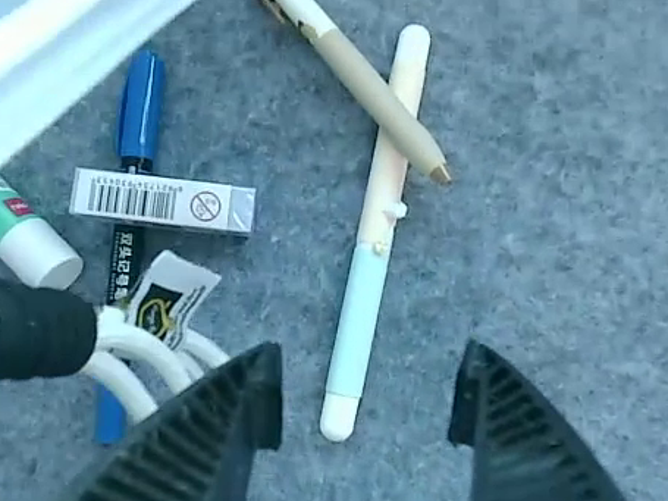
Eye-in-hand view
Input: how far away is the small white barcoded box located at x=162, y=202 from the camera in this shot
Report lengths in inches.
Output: 8.7 in
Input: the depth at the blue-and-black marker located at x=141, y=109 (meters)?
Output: 0.241 m
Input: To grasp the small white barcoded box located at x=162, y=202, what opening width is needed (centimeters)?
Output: 1.6 cm
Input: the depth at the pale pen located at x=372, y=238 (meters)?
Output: 0.224 m
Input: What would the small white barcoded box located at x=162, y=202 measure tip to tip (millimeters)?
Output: 59 mm
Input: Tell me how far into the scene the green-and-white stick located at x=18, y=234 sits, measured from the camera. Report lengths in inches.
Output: 9.3 in
